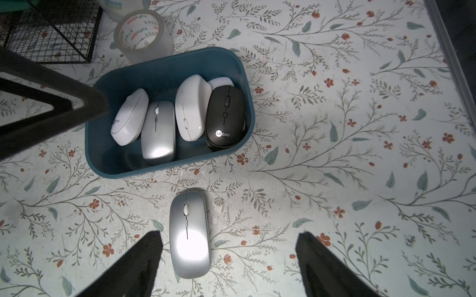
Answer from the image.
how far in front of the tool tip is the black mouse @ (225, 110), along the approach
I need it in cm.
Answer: 17.6 cm
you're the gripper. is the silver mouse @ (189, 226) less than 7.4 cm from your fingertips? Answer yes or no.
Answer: no
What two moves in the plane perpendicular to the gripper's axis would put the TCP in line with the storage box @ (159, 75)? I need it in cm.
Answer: left: 12.6 cm, up: 6.0 cm
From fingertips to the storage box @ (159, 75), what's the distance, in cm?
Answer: 28.1 cm
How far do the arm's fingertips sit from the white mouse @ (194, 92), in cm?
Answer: 22.2 cm
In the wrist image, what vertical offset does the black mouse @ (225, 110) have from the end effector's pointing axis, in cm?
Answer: up: 2.2 cm
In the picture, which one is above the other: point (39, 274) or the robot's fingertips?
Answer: the robot's fingertips
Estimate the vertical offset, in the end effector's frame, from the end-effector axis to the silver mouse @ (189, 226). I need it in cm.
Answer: down: 11.5 cm
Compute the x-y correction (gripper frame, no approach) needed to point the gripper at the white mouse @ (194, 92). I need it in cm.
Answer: left: 6.1 cm, up: 4.0 cm
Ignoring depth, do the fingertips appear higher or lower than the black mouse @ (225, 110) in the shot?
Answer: lower
